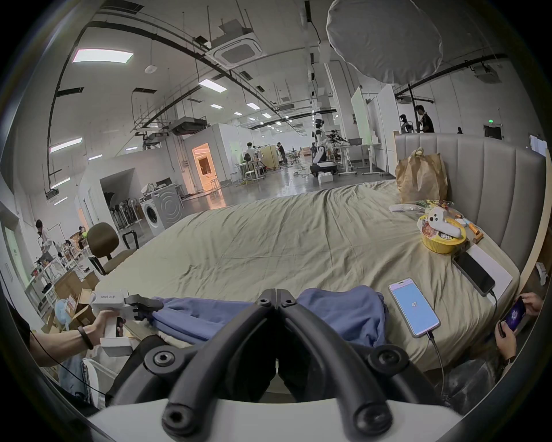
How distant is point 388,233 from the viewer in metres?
0.50

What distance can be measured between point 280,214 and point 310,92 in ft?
27.49

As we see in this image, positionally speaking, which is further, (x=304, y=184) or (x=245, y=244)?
(x=304, y=184)

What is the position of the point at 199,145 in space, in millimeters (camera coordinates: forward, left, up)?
(6791, 3719, 3653)

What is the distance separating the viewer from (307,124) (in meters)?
6.82

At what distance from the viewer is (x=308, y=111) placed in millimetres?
6707

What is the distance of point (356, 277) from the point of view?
0.38 metres

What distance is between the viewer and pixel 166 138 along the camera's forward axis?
624.7 cm

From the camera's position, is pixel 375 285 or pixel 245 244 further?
pixel 245 244

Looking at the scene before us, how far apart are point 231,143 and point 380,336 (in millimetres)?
8194

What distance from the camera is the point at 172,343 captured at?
285 millimetres

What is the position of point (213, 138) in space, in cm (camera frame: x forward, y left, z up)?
(662.1, 291.1, 385.2)

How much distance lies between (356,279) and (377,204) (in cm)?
53.2

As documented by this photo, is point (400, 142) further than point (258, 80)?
No

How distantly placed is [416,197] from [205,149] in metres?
8.26

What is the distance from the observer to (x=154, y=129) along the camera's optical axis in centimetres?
516.2

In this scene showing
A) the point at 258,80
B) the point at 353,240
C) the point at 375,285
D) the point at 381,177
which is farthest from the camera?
the point at 258,80

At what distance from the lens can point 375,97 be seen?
2353mm

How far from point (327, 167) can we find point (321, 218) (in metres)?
3.60

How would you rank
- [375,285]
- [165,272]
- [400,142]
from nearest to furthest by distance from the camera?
[375,285] < [165,272] < [400,142]

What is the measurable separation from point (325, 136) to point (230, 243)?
4.13 metres

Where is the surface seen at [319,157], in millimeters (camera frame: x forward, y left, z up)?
(4024, -1155, 1684)

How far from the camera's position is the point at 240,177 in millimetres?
7253
